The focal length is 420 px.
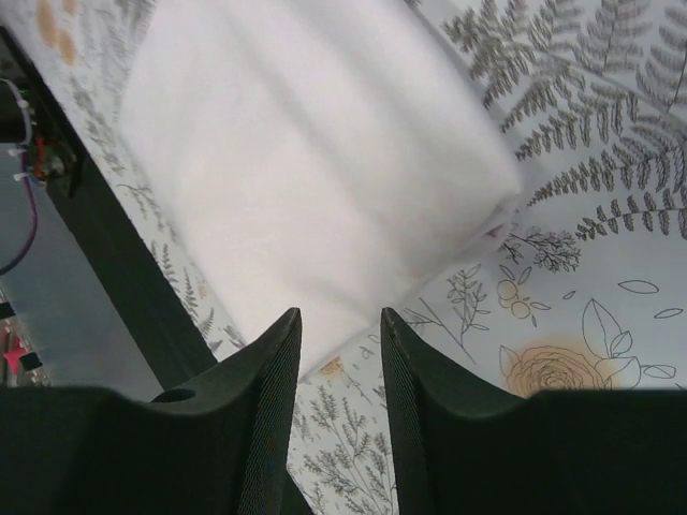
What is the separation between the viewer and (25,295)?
675 mm

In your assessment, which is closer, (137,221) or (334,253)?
(334,253)

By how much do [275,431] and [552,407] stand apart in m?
0.072

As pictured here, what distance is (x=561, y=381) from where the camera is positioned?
0.185m

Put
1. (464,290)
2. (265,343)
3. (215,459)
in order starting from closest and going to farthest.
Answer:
1. (215,459)
2. (265,343)
3. (464,290)

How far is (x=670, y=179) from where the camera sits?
144 millimetres

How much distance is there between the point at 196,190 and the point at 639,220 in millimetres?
216

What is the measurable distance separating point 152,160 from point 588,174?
0.247 m

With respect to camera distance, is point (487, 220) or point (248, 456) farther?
point (487, 220)

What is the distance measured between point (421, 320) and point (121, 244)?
32.5 cm

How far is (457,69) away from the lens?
0.177 m

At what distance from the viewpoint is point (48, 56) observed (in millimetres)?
401

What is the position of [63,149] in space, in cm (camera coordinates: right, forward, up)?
(-28.7, 42.7, 11.5)

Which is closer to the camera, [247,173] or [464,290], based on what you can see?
[464,290]

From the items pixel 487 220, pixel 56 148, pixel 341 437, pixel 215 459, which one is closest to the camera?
pixel 215 459

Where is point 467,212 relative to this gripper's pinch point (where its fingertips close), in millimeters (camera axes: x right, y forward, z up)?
(49, 14, 38)

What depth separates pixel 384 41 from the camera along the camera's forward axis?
163 millimetres

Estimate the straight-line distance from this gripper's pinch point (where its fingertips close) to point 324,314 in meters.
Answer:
0.079

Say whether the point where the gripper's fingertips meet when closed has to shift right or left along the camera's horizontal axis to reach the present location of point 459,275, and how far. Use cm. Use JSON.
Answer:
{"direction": "right", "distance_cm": 5.7}

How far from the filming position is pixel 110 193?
1.309ft

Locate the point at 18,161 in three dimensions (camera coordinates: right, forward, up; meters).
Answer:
(-0.408, 0.523, 0.127)

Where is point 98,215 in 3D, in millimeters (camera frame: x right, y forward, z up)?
(-251, 427, 48)

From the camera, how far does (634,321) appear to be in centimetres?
16.2

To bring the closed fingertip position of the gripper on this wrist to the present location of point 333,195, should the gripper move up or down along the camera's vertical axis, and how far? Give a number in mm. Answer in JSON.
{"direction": "up", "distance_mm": 51}

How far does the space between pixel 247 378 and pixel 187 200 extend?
0.191 m

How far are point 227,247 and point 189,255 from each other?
0.036 m

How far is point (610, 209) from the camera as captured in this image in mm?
157
